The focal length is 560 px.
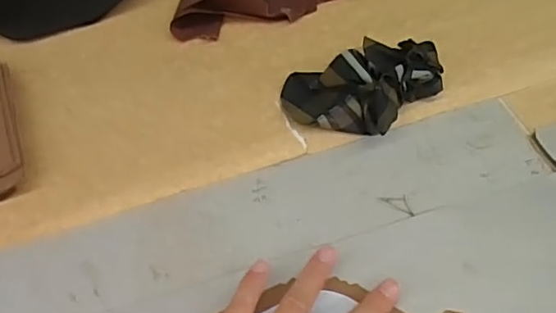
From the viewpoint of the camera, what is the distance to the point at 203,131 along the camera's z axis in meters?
0.406

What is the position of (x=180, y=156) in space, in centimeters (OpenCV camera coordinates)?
(-7.0, 0.0, 39.5)

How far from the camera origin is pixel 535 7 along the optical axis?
1.570ft

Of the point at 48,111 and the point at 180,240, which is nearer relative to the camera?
the point at 180,240

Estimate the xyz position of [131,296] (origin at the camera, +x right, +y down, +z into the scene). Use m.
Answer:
(-0.089, 0.085, 0.337)

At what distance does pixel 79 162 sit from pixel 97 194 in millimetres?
33

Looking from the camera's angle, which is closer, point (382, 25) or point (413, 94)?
point (413, 94)

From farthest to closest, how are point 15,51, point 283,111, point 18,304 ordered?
point 15,51, point 283,111, point 18,304

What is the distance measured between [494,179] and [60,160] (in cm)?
30.6

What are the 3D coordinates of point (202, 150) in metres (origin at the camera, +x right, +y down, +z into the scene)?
(-0.054, -0.004, 0.397)

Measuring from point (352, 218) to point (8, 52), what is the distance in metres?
0.312

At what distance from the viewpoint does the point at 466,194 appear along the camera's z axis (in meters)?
0.376

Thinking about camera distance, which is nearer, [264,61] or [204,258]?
[204,258]

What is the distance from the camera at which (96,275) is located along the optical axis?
344 mm

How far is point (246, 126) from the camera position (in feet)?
1.338

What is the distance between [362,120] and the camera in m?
0.402

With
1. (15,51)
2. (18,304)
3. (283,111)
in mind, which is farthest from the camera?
(15,51)

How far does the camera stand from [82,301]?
334 mm

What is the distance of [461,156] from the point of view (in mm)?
395

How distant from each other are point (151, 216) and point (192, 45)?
6.47 inches

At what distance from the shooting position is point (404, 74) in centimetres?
38.9

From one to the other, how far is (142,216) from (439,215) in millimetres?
196

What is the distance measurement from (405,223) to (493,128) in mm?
108
